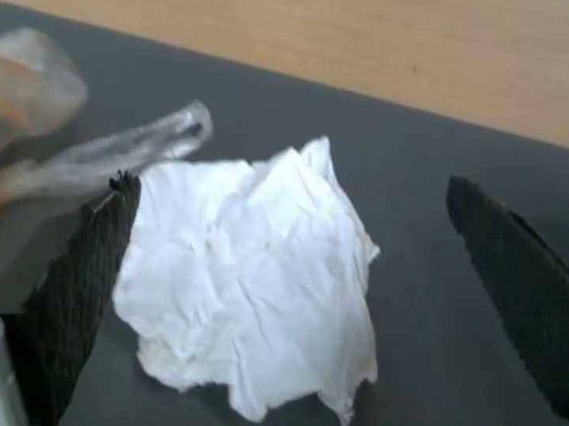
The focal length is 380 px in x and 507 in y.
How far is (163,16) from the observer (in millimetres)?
239

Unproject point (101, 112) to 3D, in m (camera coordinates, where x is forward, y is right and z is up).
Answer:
(0.168, -0.083, 0.034)

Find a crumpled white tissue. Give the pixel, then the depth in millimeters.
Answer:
(260, 276), 130 millimeters

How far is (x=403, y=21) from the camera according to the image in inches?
11.40

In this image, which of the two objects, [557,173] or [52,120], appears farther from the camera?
[557,173]

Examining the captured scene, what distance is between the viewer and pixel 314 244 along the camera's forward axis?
5.25 inches

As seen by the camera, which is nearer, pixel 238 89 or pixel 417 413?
pixel 417 413

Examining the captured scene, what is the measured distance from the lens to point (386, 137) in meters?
0.215

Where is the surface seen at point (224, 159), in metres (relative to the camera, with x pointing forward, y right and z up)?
(0.174, -0.028, 0.018)

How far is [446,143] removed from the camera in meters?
0.226

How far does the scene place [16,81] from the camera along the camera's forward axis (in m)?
0.142

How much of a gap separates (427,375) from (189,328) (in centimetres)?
9.1

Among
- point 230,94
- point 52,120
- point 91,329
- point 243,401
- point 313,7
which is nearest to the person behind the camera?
point 91,329

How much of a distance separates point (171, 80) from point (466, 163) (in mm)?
167

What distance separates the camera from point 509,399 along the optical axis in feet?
0.507

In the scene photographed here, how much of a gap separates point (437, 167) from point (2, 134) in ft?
0.671

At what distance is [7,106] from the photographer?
138 millimetres

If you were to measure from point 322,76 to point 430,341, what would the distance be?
133 mm
